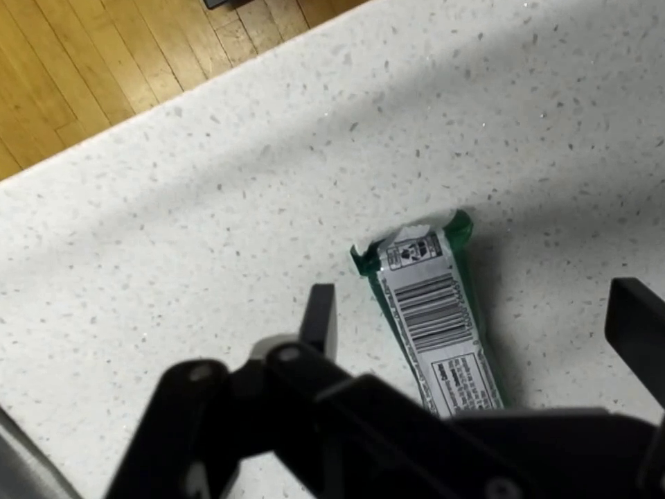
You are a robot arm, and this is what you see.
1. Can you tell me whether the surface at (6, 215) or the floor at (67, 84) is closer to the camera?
surface at (6, 215)
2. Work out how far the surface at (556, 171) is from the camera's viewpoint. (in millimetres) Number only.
206
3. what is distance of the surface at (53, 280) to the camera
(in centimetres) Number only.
24.9
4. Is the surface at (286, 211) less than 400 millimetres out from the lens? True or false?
True
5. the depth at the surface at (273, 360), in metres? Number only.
0.111
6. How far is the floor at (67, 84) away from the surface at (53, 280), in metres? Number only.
1.013
